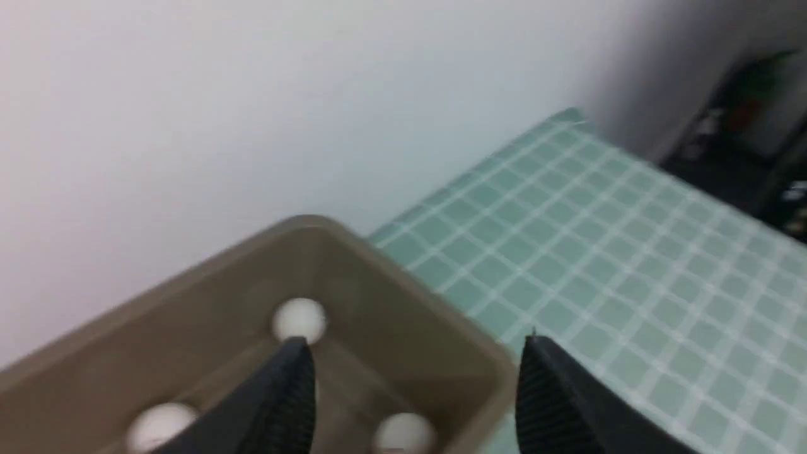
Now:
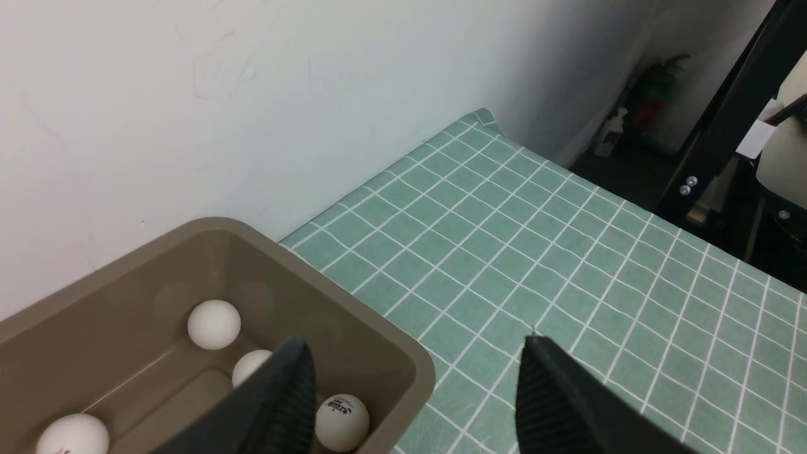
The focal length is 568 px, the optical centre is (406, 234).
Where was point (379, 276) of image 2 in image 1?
[463, 276]
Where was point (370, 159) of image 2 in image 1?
[454, 159]
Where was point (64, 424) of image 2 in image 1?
[162, 410]
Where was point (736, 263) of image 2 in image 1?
out of view
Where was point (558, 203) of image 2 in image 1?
[652, 207]
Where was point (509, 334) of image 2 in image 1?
[599, 343]
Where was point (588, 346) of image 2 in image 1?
[686, 359]
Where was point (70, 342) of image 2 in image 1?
[170, 330]
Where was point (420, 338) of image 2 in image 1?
[503, 341]
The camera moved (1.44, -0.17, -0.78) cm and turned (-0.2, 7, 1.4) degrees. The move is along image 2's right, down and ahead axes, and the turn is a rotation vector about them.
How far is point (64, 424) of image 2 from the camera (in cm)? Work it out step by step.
Same point in image 1: (162, 410)
Lens distortion: small
With the camera's turn undone = (162, 410) rotated by (0.2, -7, -1.4) degrees = (80, 426)
Parallax in x = 80 − 64 = 16 px
Pixels from centre = 80 − 406 = -326 px
Depth = (focal length × move right − pixels from centre × move ahead) ÷ parallax = (568 × 1.44 − (-326) × (-0.78)) ÷ 16 = (817.92 − 254.28) ÷ 16 = 563.64 ÷ 16 = 35.2 cm
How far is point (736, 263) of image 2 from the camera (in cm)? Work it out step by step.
Same point in image 1: out of view, so can't triangulate
Depth by eye ≈ 73.3 cm
